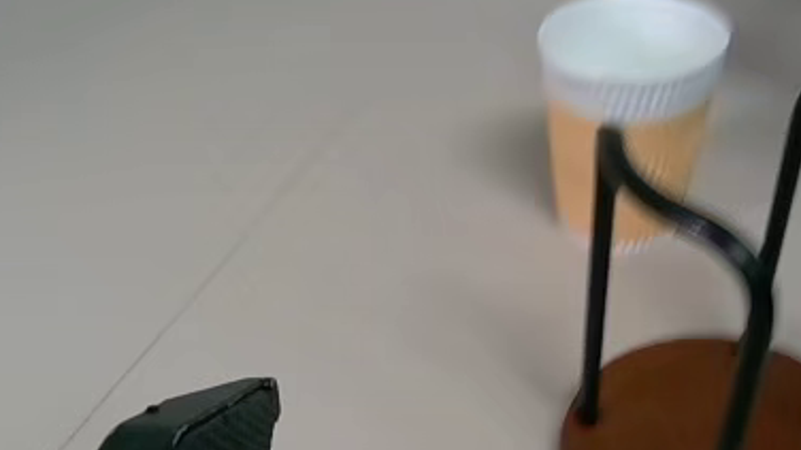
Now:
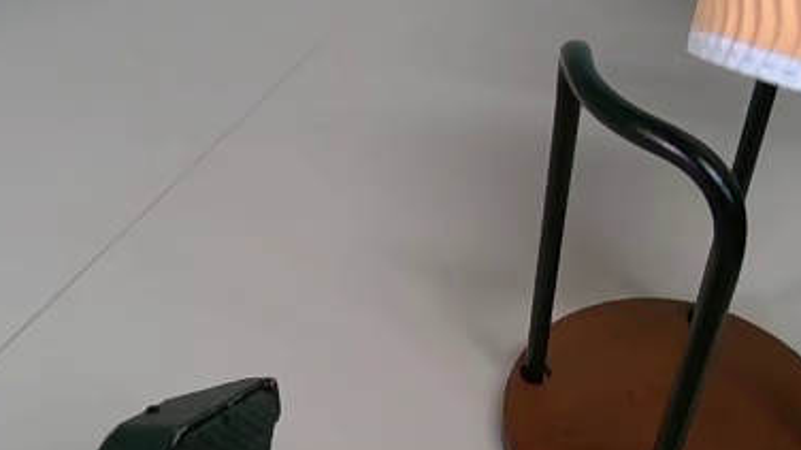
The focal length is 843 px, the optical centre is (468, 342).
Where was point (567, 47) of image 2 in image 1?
[602, 132]
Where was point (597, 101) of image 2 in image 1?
[632, 184]
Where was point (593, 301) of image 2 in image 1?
[642, 342]
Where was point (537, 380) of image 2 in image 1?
[591, 422]
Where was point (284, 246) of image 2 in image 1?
[346, 298]
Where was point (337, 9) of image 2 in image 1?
[385, 58]
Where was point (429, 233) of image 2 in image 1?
[482, 279]
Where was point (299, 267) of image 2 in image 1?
[361, 318]
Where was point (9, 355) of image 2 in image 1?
[100, 413]
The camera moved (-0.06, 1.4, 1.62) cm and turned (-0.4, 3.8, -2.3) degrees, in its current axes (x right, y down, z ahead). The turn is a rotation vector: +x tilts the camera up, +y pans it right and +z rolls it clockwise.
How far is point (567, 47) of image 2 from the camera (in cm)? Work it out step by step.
In image 1: (602, 132)
Lens distortion: small
With the camera's turn undone = (602, 132) rotated by (0.4, -3.8, 2.3) degrees = (554, 132)
Disparity in y = 132 - 47 = 85 px
Pixels from centre = 132 - 342 = -210 px
Depth = (focal length * move down - pixels from centre * move ahead) / disparity = (843 * 1.4 - (-210) * 1.62) / 85 = (1180.2 - (-340.2)) / 85 = 1520.4 / 85 = 17.9 cm
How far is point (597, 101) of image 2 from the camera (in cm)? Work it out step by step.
In image 1: (632, 184)
Lens distortion: small
With the camera's turn undone = (632, 184) rotated by (0.4, -3.8, 2.3) degrees = (581, 185)
Disparity in y = 185 - 101 = 84 px
Pixels from centre = 185 - 342 = -157 px
Depth = (focal length * move down - pixels from centre * move ahead) / disparity = (843 * 1.4 - (-157) * 1.62) / 84 = (1180.2 - (-254.34)) / 84 = 1434.54 / 84 = 17.1 cm
